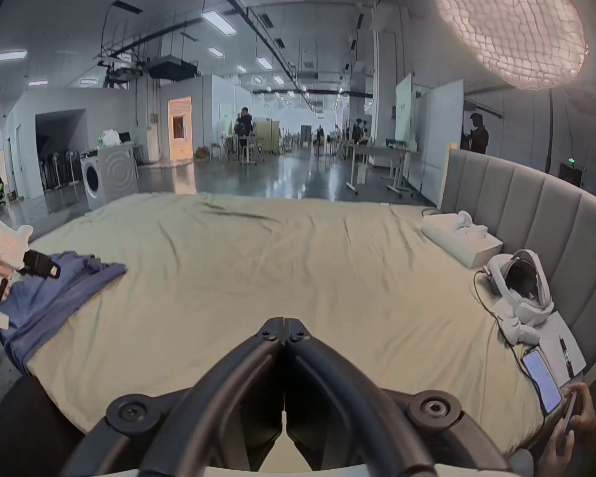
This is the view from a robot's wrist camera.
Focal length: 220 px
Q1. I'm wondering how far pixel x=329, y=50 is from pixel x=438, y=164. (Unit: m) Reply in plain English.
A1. 5.72 meters or so.

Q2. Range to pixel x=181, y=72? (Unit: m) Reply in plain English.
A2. 4.98 meters from the camera.

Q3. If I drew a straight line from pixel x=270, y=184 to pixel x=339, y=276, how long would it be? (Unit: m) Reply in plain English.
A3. I'd say 3.31 meters.

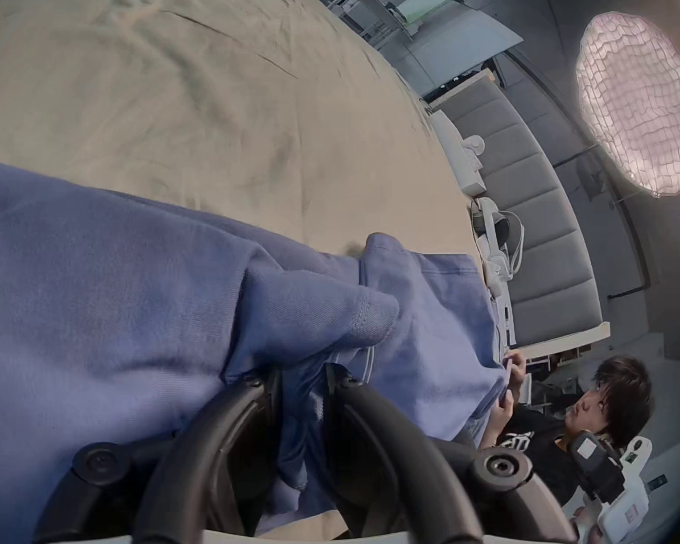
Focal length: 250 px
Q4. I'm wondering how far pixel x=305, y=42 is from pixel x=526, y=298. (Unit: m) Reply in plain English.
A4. 0.92 meters or so.

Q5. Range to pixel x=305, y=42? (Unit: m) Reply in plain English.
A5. 0.26 meters from the camera.

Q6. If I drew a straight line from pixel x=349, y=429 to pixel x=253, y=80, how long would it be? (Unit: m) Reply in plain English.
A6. I'd say 0.23 meters.

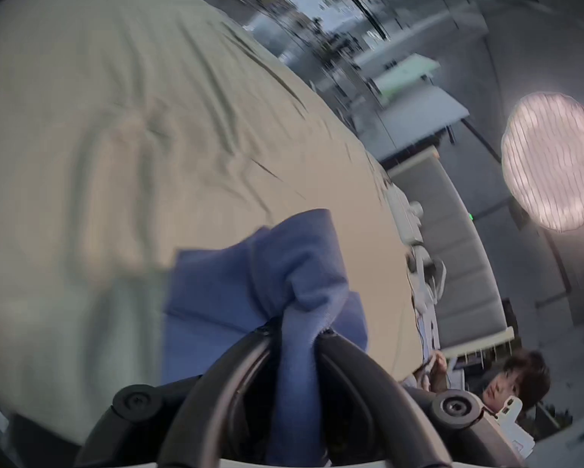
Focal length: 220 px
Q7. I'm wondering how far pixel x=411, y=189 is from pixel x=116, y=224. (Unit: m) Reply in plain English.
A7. 1.37 meters or so.

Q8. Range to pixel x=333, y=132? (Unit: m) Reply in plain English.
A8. 0.77 meters from the camera.

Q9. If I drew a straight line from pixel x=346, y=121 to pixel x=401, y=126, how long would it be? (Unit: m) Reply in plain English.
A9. I'd say 1.10 meters.

